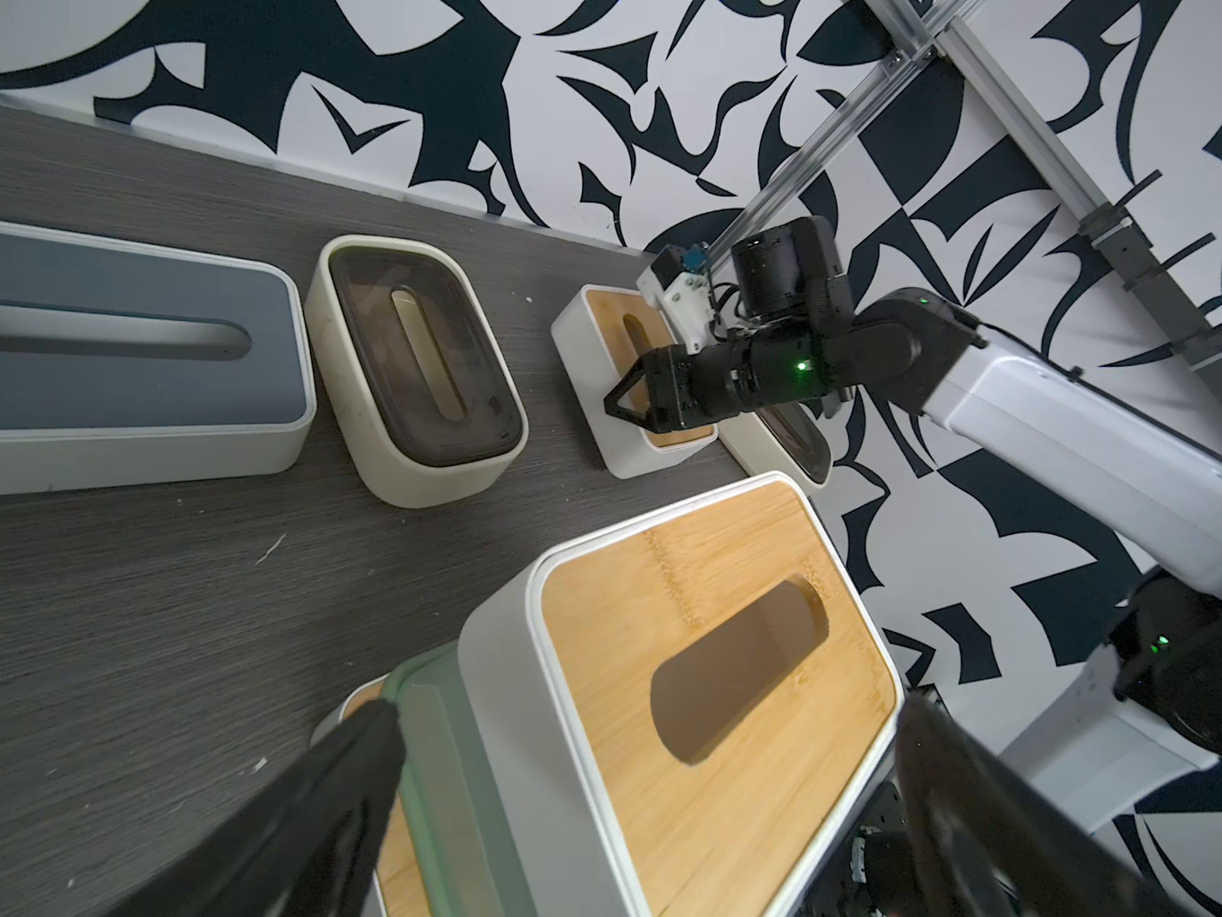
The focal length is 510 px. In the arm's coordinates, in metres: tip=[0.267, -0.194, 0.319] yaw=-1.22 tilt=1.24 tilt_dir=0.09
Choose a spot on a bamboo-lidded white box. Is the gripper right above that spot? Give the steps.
Bamboo-lidded white box: at (680, 676)
Going straight down, the gripper lands at: (313, 835)
Gap right in the image ≈ 0.059 m
Gap up in the image ≈ 0.032 m
Image right, in the arm's axes = (cos(yaw), sin(yaw)) = (cos(-1.22), sin(-1.22)) = (0.344, -0.939)
Image up, in the arm's axes = (-sin(yaw), cos(yaw)) = (0.939, 0.344)
Move = gap right * image right + gap up * image up = 0.059 * (0.344, -0.939) + 0.032 * (0.939, 0.344) = (0.050, -0.044) m
New position = tip + move = (0.267, -0.194) + (0.050, -0.044) = (0.317, -0.238) m
Length of the move = sqrt(0.050^2 + (-0.044)^2) = 0.067 m
Lined up (within 0.02 m)? 0.067 >= 0.02, so no
